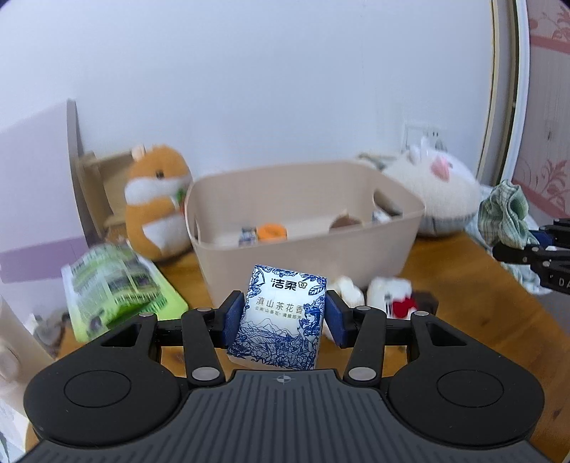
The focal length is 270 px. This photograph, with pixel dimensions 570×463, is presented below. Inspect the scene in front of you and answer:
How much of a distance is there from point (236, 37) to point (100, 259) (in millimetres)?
482

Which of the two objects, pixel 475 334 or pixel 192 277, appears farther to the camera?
pixel 192 277

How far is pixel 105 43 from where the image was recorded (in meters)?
0.343

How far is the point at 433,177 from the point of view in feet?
1.299

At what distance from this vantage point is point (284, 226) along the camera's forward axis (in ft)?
1.554

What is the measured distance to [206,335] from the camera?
0.081 m

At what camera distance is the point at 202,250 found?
0.243 meters

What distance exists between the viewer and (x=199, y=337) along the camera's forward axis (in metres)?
0.079

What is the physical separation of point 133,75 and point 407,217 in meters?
0.555

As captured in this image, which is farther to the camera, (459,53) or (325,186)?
(459,53)

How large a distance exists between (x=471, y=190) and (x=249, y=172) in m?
0.397

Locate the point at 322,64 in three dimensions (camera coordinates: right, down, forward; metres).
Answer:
(0.081, -0.367, 0.492)

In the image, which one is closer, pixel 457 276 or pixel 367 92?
pixel 457 276

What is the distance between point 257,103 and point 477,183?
48.4cm

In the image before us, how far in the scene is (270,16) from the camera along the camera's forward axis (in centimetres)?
40.9

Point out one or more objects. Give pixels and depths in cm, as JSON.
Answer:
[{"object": "green packet", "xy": [114, 289], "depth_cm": 29.3}, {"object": "blue-and-white tissue pack", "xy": [281, 317], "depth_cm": 13.3}, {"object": "wooden table", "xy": [463, 271], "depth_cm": 37.7}, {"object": "beige container", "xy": [303, 228], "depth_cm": 47.5}, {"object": "orange hamster plush", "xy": [157, 199], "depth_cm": 33.4}]

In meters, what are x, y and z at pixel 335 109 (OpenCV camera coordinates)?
(0.117, -0.284, 0.555)

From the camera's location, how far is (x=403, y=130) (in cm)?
62.2
